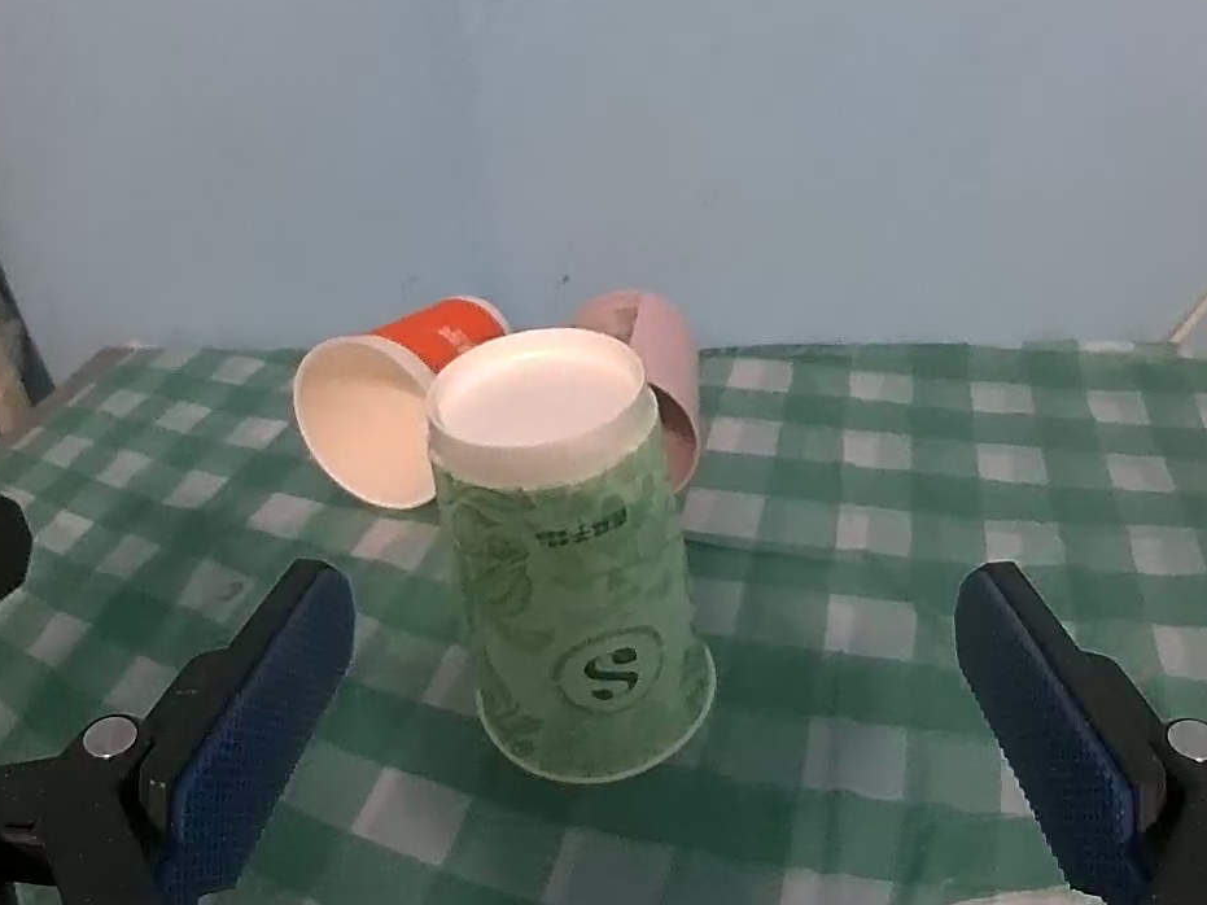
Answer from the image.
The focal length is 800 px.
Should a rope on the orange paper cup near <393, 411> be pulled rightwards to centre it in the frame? Yes.
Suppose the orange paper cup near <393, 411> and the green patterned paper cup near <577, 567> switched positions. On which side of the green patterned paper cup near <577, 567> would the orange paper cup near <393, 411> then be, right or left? Right.
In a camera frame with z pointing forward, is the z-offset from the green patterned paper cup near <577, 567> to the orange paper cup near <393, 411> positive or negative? Positive.
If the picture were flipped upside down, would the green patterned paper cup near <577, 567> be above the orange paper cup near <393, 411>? Yes.
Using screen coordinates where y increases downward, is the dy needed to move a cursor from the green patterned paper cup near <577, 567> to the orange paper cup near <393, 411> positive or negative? Negative.
